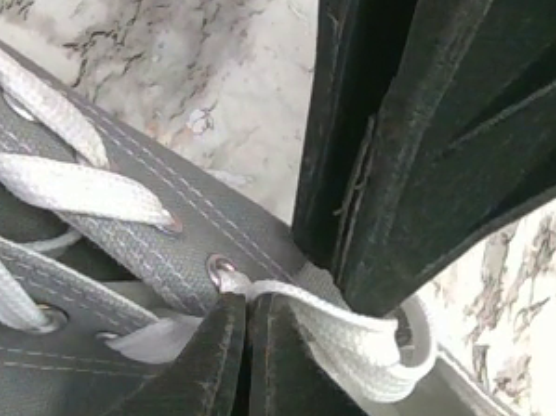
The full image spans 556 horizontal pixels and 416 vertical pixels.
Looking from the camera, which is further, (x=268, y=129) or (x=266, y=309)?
(x=268, y=129)

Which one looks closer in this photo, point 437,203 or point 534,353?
point 437,203

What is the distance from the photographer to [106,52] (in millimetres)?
215

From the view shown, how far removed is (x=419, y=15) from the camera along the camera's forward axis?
12.7cm

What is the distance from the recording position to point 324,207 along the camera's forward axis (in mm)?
154

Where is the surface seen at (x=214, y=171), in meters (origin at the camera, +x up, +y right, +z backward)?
(0.010, -0.018, -0.233)

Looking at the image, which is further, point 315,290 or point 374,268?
point 315,290

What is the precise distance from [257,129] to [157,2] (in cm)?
4.7

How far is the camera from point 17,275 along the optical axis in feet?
0.462

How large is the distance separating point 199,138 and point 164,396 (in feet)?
0.469

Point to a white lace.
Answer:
(344, 327)

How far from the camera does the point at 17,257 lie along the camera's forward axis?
13.9 cm

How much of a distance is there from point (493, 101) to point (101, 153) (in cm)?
7.1

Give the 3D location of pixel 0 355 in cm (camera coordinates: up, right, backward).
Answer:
(-2.7, -5.1, -14.9)

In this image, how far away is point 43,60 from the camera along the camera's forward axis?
8.00 inches

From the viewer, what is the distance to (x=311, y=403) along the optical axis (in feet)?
0.300

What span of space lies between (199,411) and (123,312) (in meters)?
0.063

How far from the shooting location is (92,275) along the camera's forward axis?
148 millimetres
